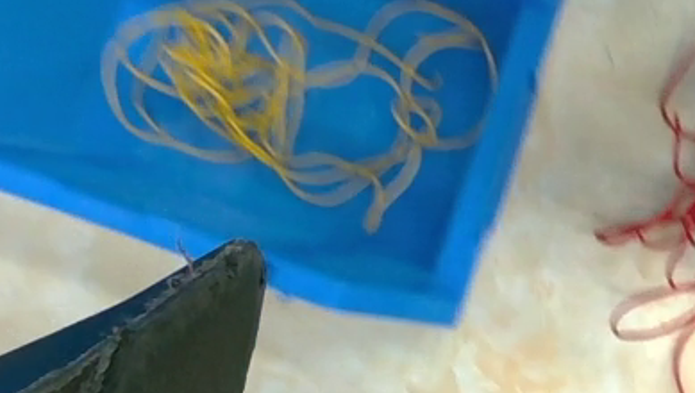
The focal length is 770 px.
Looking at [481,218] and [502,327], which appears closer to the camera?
[481,218]

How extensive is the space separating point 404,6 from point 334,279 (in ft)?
0.547

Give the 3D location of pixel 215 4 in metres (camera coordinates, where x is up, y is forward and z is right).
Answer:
(0.099, 0.408, -0.066)

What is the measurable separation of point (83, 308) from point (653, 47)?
31.6cm

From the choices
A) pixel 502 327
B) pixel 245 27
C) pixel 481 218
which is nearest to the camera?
pixel 481 218

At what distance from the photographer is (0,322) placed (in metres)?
0.436

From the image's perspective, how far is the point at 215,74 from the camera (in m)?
0.350

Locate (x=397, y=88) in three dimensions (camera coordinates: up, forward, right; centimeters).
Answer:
(5.3, 37.5, 2.5)

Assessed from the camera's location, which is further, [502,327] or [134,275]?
[134,275]

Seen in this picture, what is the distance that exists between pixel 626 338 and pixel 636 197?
67mm

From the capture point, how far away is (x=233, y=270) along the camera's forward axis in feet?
0.452

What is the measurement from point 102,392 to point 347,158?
11.59 inches

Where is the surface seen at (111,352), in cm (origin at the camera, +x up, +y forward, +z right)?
(-1.9, 9.9, -2.7)

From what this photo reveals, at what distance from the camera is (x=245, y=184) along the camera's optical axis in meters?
0.398

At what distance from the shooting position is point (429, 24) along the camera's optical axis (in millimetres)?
379

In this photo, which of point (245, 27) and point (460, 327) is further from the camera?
point (245, 27)

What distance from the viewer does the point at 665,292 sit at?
1.133 feet

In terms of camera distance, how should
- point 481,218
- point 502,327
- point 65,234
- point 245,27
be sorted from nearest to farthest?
1. point 481,218
2. point 502,327
3. point 245,27
4. point 65,234

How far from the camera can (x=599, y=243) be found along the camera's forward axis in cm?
35.5

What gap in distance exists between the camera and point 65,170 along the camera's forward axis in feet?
1.122

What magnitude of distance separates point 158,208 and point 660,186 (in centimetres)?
22.3

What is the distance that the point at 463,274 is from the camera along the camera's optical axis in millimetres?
317

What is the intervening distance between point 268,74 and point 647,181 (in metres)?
0.191
